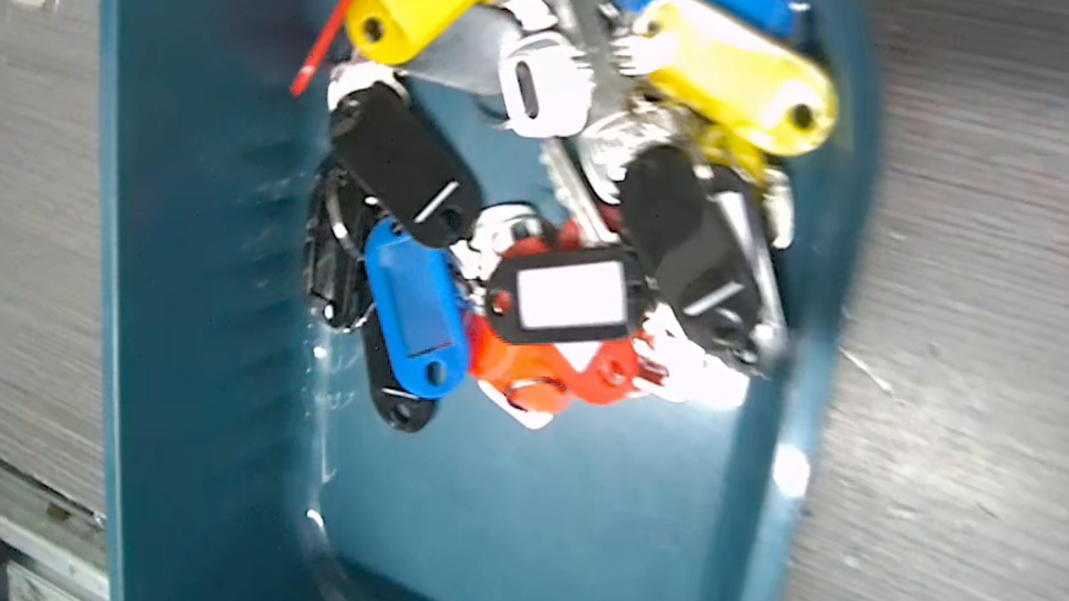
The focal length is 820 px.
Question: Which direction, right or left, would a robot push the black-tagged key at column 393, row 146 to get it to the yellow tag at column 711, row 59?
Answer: Right.

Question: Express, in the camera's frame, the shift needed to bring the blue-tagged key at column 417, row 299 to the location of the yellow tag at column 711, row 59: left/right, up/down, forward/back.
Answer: Right by 73 mm, then up by 53 mm, then back by 47 mm.

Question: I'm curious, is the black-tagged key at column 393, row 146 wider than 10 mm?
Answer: Yep.

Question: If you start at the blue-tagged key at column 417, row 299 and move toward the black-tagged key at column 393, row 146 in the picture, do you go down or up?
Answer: Up.

